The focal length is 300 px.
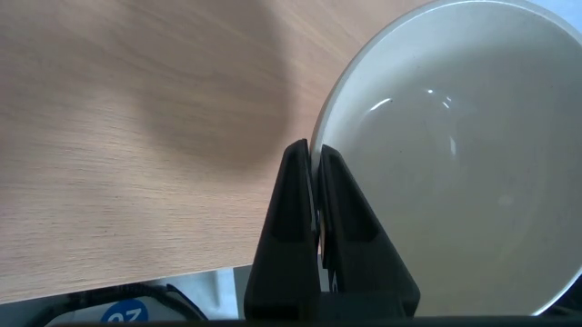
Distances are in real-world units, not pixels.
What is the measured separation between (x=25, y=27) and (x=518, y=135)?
0.680 feet

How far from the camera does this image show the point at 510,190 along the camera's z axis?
148 millimetres

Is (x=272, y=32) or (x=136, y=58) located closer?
(x=136, y=58)

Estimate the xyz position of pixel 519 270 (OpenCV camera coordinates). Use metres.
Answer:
(0.108, 0.048, 0.136)

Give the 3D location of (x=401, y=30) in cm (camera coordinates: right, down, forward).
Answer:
(4.2, -5.2, 11.0)

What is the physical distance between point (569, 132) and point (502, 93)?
1.29 inches

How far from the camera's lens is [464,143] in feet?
0.514

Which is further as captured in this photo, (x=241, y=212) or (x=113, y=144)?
(x=241, y=212)

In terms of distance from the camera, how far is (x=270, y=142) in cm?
17.1

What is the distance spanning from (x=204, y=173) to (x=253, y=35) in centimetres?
8.6

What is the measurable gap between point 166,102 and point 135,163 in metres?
0.030

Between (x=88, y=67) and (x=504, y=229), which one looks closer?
(x=88, y=67)

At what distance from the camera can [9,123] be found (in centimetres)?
8.7

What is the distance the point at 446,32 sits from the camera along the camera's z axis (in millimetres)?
121

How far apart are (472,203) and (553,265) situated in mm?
41

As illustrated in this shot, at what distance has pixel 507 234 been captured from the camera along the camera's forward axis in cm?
14.5

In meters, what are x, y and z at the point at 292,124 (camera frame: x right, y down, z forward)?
(0.002, -0.027, 0.187)

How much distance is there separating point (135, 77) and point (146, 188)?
4.4 centimetres

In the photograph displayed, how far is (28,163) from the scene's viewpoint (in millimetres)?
89

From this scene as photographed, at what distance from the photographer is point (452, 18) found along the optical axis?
11.5cm

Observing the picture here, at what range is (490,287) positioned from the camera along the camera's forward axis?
0.135 m
